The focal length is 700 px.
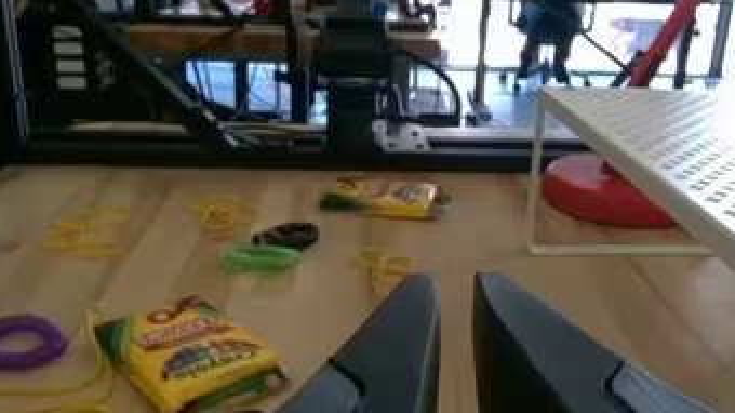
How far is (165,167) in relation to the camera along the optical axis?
2.493ft

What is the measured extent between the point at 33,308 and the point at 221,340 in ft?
0.487

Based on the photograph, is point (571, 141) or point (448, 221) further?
point (571, 141)

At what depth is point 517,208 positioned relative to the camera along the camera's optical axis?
66.7 cm

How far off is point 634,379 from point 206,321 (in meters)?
0.394

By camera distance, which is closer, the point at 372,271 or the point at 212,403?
the point at 212,403

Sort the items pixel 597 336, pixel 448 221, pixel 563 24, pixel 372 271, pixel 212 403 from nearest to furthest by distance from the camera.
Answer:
pixel 212 403 → pixel 597 336 → pixel 372 271 → pixel 448 221 → pixel 563 24

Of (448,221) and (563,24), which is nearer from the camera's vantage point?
(448,221)

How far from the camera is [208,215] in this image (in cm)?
63.9

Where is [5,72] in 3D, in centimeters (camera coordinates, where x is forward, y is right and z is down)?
(71.0, -35.7, -13.3)

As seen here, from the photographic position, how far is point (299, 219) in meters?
0.632

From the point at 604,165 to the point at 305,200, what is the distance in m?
0.299

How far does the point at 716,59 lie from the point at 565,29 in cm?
93.4

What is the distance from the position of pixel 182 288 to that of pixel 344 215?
18.4 cm

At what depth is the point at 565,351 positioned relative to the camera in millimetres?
76

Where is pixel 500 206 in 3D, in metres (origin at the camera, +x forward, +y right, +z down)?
(0.672, 0.128, 0.000)

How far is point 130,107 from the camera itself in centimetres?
83.6

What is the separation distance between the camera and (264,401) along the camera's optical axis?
38.9 cm

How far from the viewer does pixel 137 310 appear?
476 millimetres

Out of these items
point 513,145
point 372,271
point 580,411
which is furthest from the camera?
point 513,145

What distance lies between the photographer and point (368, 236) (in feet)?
1.967

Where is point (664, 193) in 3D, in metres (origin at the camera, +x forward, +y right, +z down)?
(0.319, 0.138, -0.006)

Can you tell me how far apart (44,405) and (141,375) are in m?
0.052
